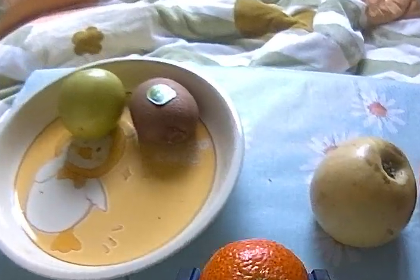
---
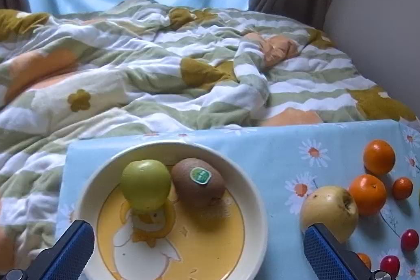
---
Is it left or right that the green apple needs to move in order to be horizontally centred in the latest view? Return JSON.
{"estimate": "right"}
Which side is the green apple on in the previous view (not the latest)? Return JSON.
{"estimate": "right"}
